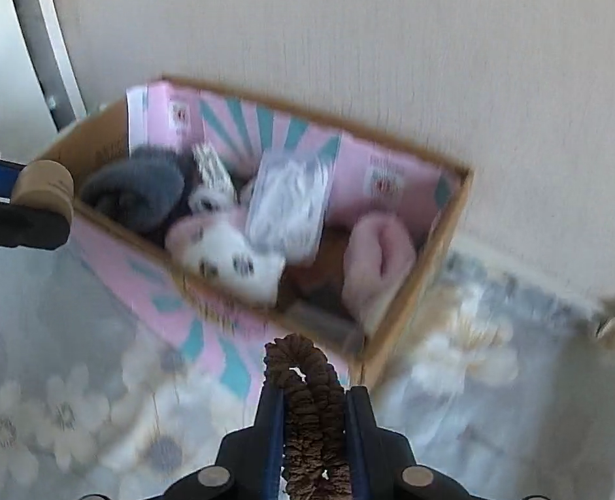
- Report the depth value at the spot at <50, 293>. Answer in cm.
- The depth of the spot at <50, 293> is 30.6 centimetres.
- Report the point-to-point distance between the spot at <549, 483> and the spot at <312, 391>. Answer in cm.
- Measured point to point, the spot at <549, 483> and the spot at <312, 391> are 21.3 centimetres apart.
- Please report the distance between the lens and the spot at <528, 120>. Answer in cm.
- By my estimate, the spot at <528, 120> is 22.4 centimetres from the camera.
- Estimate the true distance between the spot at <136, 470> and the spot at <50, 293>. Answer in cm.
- The actual distance between the spot at <136, 470> and the spot at <50, 293> is close to 18.7 centimetres.
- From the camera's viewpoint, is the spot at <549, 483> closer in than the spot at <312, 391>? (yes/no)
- no
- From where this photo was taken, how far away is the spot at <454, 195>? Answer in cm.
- The distance from the camera to the spot at <454, 195> is 24.8 centimetres.
